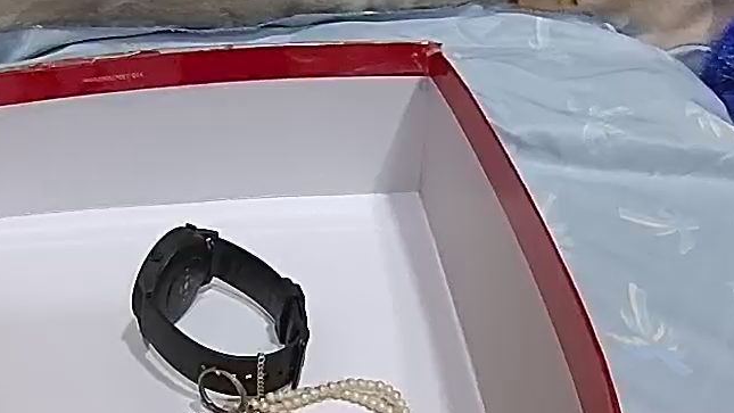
### Compute the norm of the vector from the red box at x=355, y=166 to the black watch at x=191, y=254. Reply in plain English.
My estimate is 11.9 cm.

### distance camera the red box at x=355, y=166
Reply in plain English.
Somewhere near 37.2 cm.

### Ignore everything else; how wide is the black watch at x=191, y=254? Reply in plain English.
Just about 7.6 cm.

### How far away from the viewer does the black watch at x=191, y=254 sit? Reply in plain English.
Maybe 29.8 cm.

